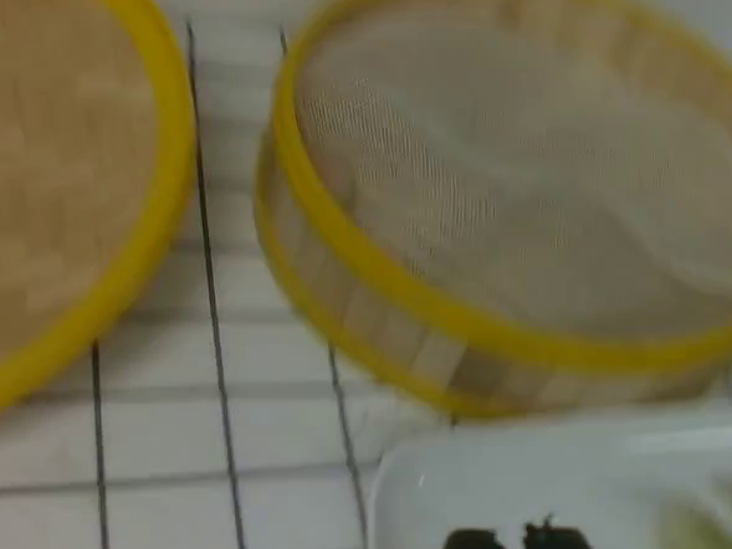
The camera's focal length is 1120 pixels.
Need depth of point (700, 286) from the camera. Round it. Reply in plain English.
The depth is 48 cm.
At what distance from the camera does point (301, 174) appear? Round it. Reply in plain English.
Depth: 44 cm.
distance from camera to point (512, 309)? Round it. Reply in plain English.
Its depth is about 45 cm.
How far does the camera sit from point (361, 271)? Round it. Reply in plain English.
About 42 cm.
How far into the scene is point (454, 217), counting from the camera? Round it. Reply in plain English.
I'd say 47 cm.
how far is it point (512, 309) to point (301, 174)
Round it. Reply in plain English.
About 10 cm.
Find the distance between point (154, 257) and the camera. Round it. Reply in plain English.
About 41 cm.
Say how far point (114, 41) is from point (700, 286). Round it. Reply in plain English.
About 26 cm apart.
